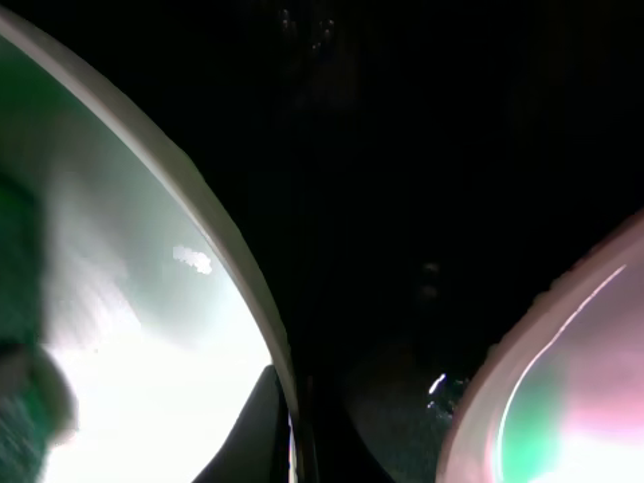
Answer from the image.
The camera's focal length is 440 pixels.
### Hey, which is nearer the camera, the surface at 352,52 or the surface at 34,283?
the surface at 352,52

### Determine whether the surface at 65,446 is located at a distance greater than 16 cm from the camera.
no

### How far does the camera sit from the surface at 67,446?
about 12.2 cm

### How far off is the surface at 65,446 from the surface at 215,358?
about 6.8 cm

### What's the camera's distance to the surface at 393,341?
about 8.8 cm

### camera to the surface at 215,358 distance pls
about 9.7 cm

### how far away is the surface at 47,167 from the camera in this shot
about 8.2 cm

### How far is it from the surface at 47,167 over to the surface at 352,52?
about 6.3 cm

